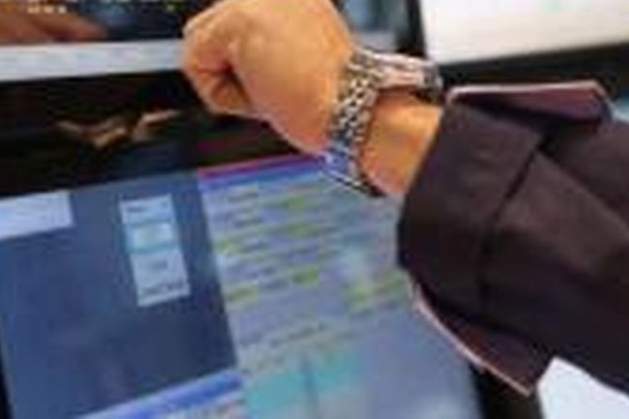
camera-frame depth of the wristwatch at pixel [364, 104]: 4.1ft.
